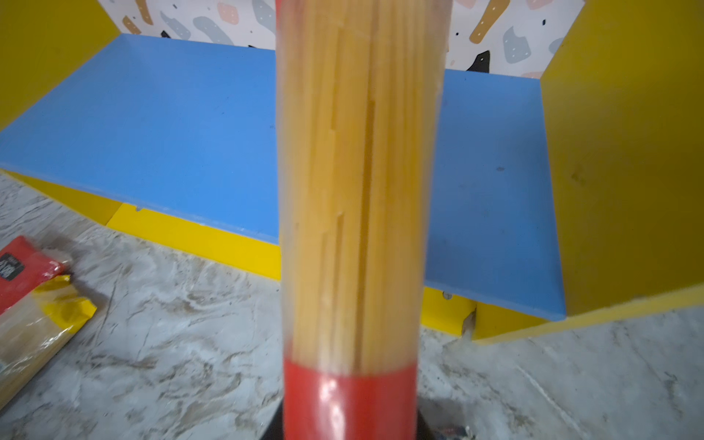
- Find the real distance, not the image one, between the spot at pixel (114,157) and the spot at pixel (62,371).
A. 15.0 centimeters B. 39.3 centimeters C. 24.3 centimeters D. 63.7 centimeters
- C
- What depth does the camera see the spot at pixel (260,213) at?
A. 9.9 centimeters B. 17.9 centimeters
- B
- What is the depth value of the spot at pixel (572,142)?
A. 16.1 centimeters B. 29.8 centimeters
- A
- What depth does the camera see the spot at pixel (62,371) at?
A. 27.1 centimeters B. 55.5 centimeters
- A
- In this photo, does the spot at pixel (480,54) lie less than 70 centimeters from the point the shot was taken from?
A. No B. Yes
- B
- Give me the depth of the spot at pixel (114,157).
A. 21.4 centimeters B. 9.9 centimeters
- A
